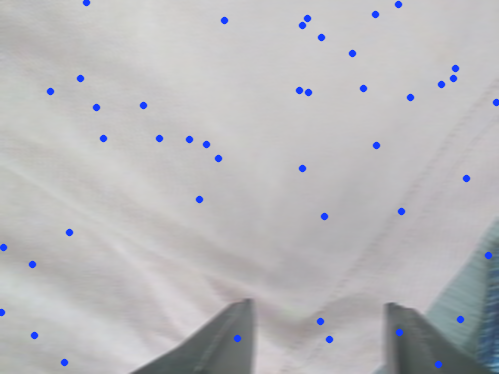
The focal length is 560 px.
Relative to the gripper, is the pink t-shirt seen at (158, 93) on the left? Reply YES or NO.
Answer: YES
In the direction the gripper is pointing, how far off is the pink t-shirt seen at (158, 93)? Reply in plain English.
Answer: The gripper's remaining advance to be level with the pink t-shirt seen at (158, 93) is 4.5 centimeters.
